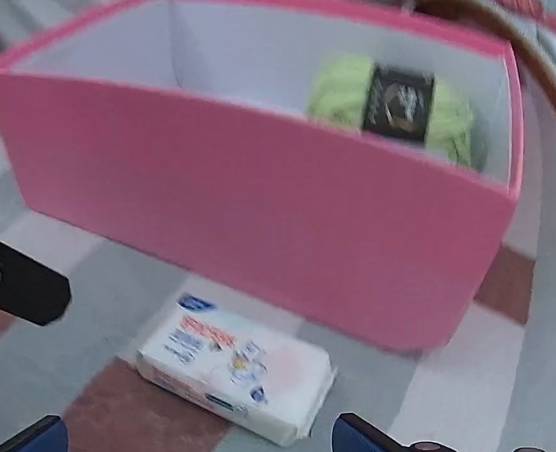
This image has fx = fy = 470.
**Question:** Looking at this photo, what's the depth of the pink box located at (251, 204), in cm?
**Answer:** 21.1 cm

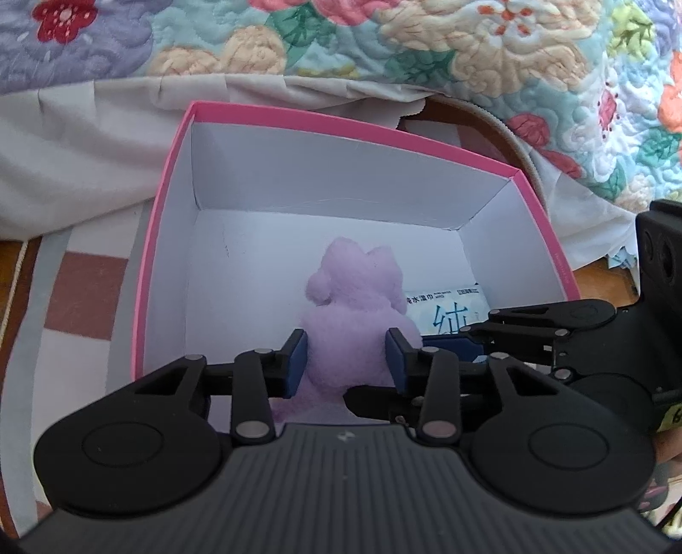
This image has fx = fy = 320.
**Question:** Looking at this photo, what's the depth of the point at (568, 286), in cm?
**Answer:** 21.1 cm

